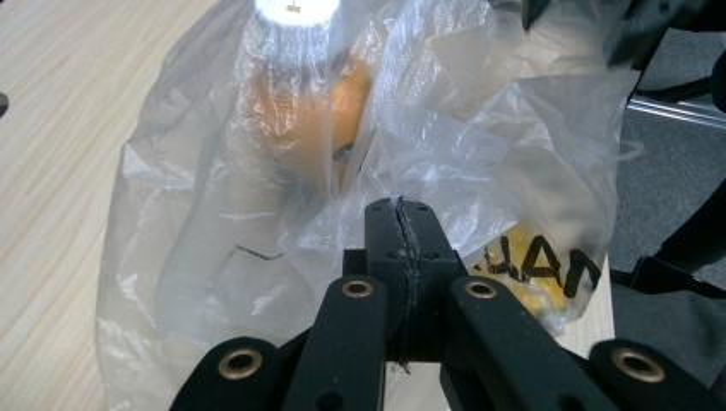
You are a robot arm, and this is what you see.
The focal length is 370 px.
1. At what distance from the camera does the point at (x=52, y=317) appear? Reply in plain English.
Roughly 0.233 m from the viewpoint.
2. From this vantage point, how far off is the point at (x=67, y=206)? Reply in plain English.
Its depth is about 0.273 m.
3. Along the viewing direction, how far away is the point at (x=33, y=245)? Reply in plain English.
0.257 m, roughly.
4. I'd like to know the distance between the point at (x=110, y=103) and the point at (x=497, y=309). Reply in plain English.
About 0.372 m, straight-line.
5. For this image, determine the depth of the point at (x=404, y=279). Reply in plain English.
Roughly 0.077 m.
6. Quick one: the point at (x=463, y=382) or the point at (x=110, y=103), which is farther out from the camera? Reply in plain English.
The point at (x=110, y=103) is the farther one.
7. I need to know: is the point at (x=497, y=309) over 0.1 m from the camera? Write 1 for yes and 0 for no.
0
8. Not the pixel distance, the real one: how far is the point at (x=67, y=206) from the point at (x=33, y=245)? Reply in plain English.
Approximately 0.033 m.
